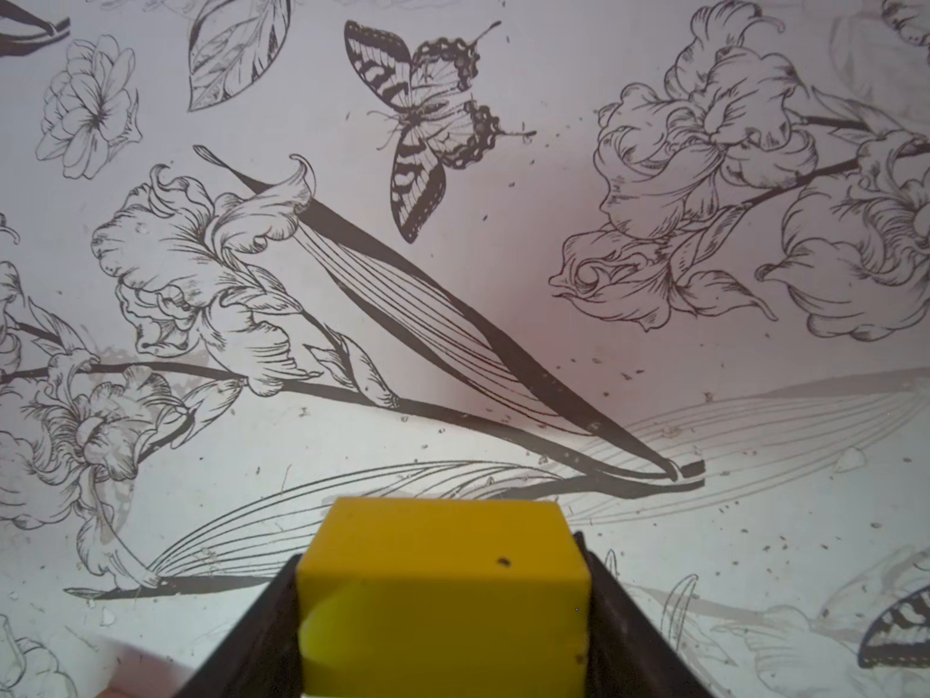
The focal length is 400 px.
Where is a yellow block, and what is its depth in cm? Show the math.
Pixel: (445, 590)
Endpoints: (297, 594), (588, 606)
Apparent size = sqrt((588 - 297)**2 + (606 - 594)**2) = 291 px
Real size ~ 5.9 cm
Depth = focal length * real size / apparent size = 400 * 5.9 / 291 = 8.1 cm
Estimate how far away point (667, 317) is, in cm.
15.9
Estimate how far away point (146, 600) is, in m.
0.18
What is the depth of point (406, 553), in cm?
8.7
